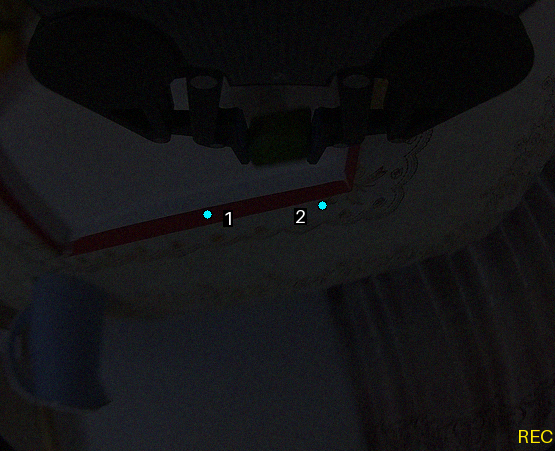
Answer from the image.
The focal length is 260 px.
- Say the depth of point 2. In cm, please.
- 29.7cm
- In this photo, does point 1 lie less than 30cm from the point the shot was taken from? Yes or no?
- yes
